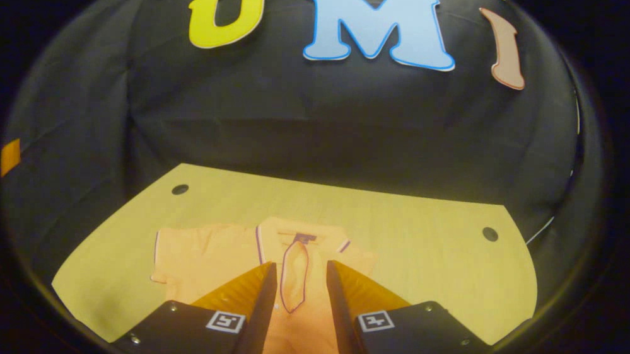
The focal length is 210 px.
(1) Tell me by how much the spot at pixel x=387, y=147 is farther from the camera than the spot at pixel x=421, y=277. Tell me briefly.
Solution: 19.3 cm more distance.
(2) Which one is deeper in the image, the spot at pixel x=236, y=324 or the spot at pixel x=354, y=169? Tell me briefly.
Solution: The spot at pixel x=354, y=169 lies farther out.
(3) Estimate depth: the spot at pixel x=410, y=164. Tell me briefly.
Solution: The camera is 47.4 cm from the spot at pixel x=410, y=164.
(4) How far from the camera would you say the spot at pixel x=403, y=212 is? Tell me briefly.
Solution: Depth: 45.1 cm.
